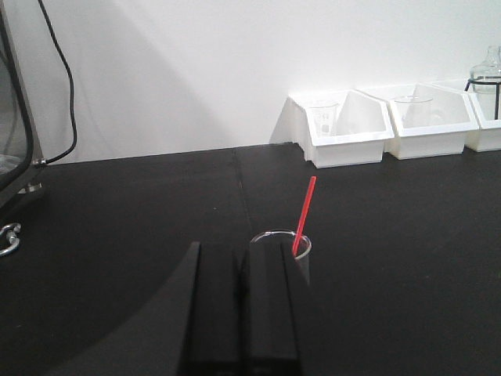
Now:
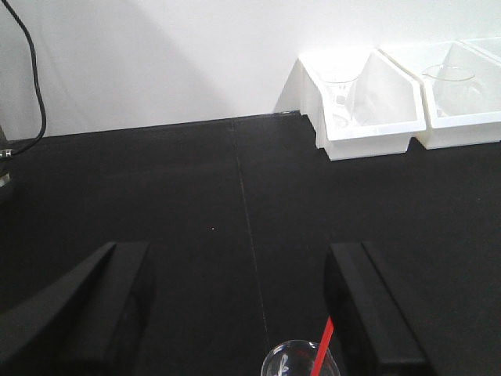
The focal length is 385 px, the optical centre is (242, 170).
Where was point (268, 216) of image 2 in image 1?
[262, 200]
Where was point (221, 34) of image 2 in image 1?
[224, 76]
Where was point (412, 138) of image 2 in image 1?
[386, 152]
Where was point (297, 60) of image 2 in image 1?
[287, 98]
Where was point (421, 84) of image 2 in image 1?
[387, 103]
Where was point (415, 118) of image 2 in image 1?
[384, 129]
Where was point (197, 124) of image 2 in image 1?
[203, 152]
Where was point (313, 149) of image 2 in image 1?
[302, 162]
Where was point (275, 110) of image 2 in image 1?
[270, 141]
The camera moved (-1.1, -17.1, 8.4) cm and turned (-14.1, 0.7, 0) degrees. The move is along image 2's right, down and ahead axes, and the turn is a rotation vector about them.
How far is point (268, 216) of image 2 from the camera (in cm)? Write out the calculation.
Match in image 1: (262, 200)
Lens distortion: small
Corrected for the turn = (262, 200) rotated by (14.1, -0.7, 0) degrees = (257, 105)
Disparity in y = 105 - 216 = -111 px
Pixels from centre = 105 - 170 = -65 px
Depth = (focal length × move down - pixels from centre × move ahead) / disparity = (385 × (-17.1) - (-65) × 8.4) / (-111) = (-6583.5 - (-546)) / (-111) = -6037.5 / (-111) = 54.4 cm
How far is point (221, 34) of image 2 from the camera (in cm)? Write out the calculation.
Match in image 1: (224, 76)
Lens distortion: small
Corrected for the turn = (224, 76) rotated by (14.1, -0.7, 0) degrees = (217, -33)
Disparity in y = -33 - 34 = -67 px
Pixels from centre = -33 - 170 = -203 px
Depth = (focal length × move down - pixels from centre × move ahead) / disparity = (385 × (-17.1) - (-203) × 8.4) / (-67) = (-6583.5 - (-1705.2)) / (-67) = -4878.3 / (-67) = 72.8 cm
